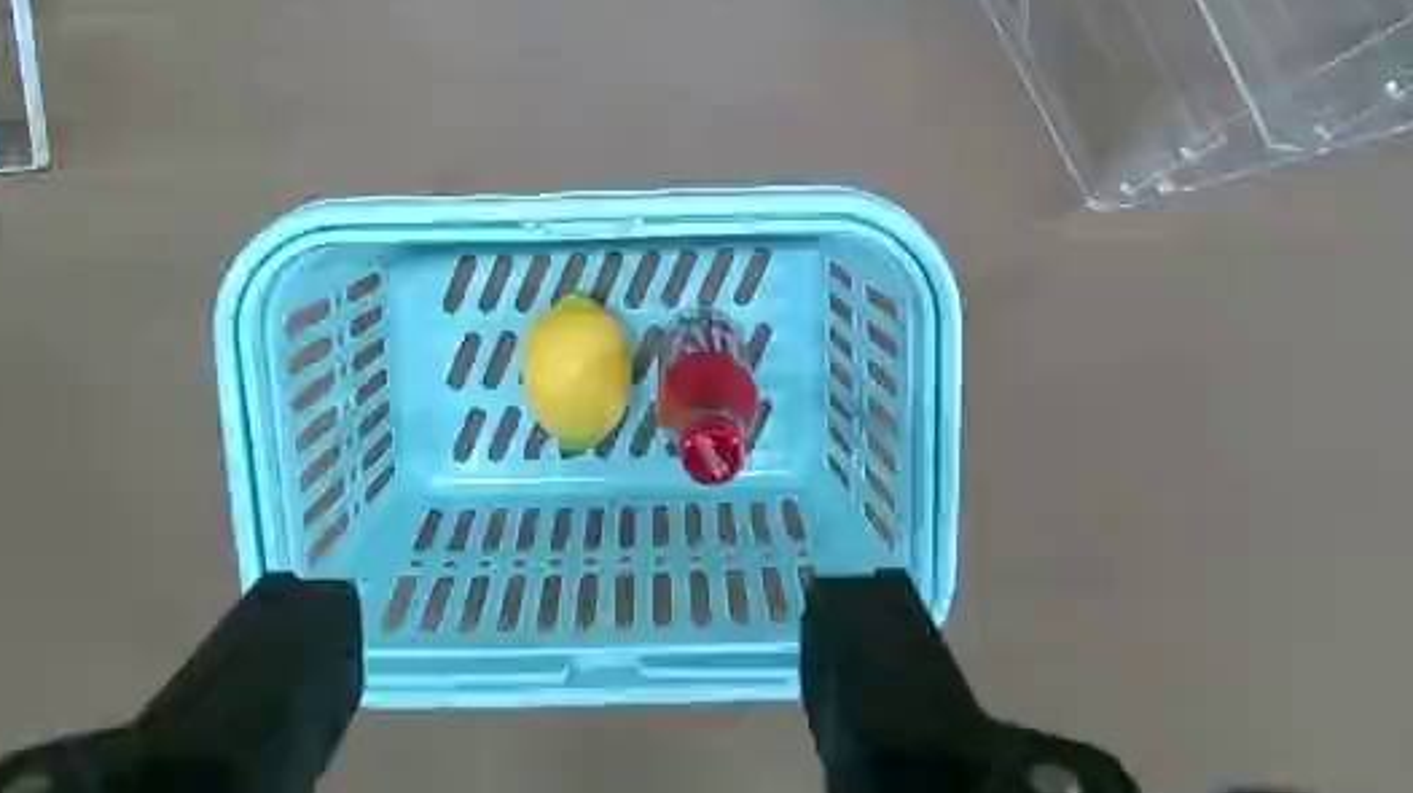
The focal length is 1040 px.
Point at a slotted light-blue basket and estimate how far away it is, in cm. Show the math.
Location: (589, 673)
Edge pixels: (224, 458), (959, 439)
Span in the image = sqrt((959 - 224)**2 + (458 - 439)**2) = 735 px
Physical span ~ 32.3 cm
Depth = focal length * physical span / span in the image = 1040 * 32.3 / 735 = 45.7 cm
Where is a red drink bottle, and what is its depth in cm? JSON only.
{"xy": [707, 396], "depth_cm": 48.7}
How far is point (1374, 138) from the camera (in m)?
0.604
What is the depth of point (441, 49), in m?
0.603
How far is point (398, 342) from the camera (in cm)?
62.3
